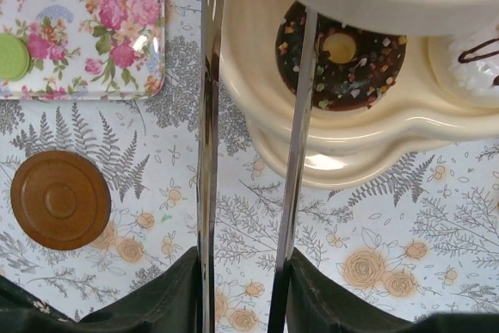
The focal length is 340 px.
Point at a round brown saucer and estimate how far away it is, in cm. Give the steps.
Position in the image: (60, 193)
Edge pixels: (11, 200), (109, 200)
Span in the image = 109 - 11 = 98 px
Real span ≈ 11.1 cm
Depth = focal length · real span / span in the image = 340 · 11.1 / 98 = 38.5 cm
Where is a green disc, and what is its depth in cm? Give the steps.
Position in the image: (7, 53)
Edge pixels: (7, 33), (7, 79)
Span in the image = 79 - 33 = 46 px
Real span ≈ 4.4 cm
Depth = focal length · real span / span in the image = 340 · 4.4 / 46 = 32.5 cm
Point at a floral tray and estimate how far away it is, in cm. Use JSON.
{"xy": [96, 49], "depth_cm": 33.9}
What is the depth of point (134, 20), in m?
0.331
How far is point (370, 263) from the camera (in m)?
0.351
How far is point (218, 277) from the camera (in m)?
0.371
